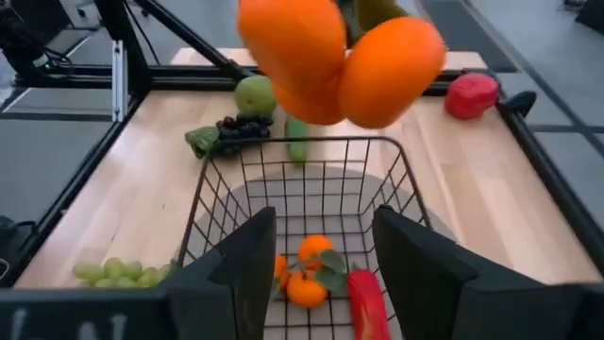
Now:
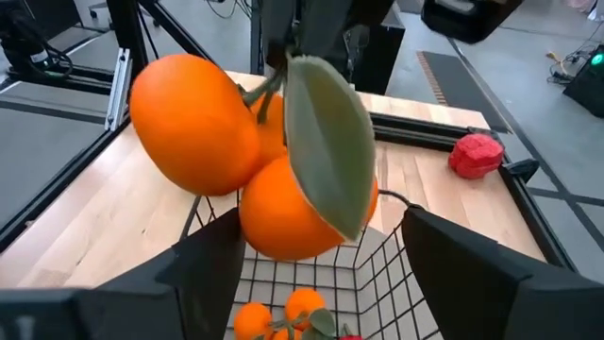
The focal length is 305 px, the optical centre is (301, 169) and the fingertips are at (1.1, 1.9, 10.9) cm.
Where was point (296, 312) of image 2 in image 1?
[307, 254]
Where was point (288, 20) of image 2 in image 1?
out of view
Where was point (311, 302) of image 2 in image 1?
[320, 245]
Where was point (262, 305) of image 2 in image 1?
[280, 255]
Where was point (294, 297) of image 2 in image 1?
[305, 244]
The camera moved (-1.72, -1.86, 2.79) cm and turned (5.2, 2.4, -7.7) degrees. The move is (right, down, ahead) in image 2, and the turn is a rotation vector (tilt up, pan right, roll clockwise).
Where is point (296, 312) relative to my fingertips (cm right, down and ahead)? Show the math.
In image 1: (307, 254)
Lens distortion: small
With the camera's turn undone = (307, 254) rotated by (-5.2, -2.4, 7.7) degrees = (281, 284)
Disparity in y = 284 - 312 = -28 px
Pixels from centre = 284 - 169 = 115 px
Depth = (focal length * move down - pixels from centre * move ahead) / disparity = (305 * (-1.86) - 115 * 2.79) / (-28) = (-567.3 - 320.85) / (-28) = -888.15 / (-28) = 31.7 cm
Right of the camera = (x - centre x) * depth / focal length = (296 - 301) * 31.7 / 305 = -0.5 cm
Down from the camera = (y - centre y) * depth / focal length = (312 - 169) * 31.7 / 305 = 14.9 cm
From the fingertips = (right, down, depth) - fingertips = (-0.5, 14.9, 31.7) - (1.1, 1.9, 10.9) = (-1.6, 13.0, 20.8) cm
Between the fingers? no
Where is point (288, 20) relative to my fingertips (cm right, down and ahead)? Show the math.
In image 1: out of view, so can't triangulate
Estimated depth: about 9.3 cm
Right of the camera = (x - centre x) * depth / focal length = (288 - 301) * 9.3 / 305 = -0.4 cm
Down from the camera = (y - centre y) * depth / focal length = (20 - 169) * 9.3 / 305 = -4.5 cm
From the fingertips = (right, down, depth) - fingertips = (-0.4, -4.5, 9.3) - (1.1, 1.9, 10.9) = (-1.5, -6.4, -1.6) cm
Between the fingers? no
